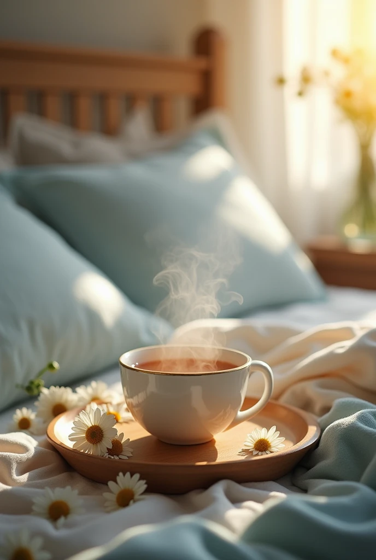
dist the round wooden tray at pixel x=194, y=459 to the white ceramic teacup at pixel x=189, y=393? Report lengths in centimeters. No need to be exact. 5 centimeters.
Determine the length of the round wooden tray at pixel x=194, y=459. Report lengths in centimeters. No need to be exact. 21 centimeters.
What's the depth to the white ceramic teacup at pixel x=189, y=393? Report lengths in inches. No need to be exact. 32 inches.
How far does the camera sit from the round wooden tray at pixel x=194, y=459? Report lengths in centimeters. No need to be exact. 82 centimeters.
